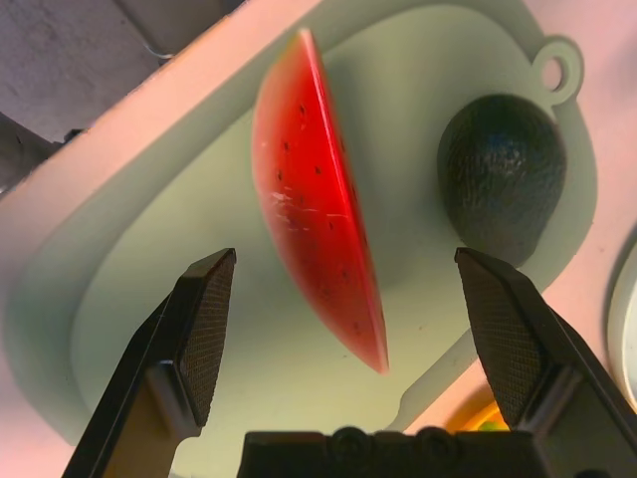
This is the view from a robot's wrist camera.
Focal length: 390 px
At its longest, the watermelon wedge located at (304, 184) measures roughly 0.12 m.
